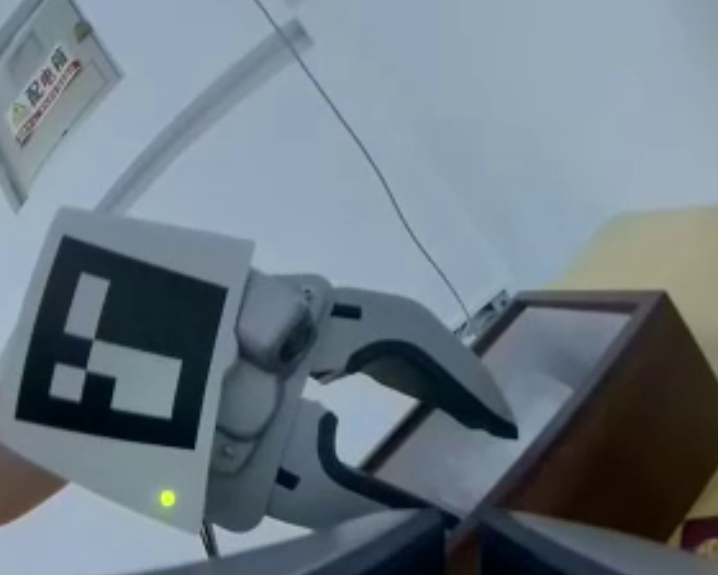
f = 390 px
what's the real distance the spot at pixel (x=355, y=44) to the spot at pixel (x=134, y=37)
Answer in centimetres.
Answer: 55.1
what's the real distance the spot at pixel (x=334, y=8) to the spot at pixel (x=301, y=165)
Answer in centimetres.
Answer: 38.4
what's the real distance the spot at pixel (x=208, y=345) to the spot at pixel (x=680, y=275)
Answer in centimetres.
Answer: 32.9
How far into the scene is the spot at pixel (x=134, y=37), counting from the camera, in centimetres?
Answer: 85.7
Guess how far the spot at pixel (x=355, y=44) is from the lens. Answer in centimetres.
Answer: 85.1
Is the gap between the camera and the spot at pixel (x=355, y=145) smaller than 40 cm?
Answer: Nope
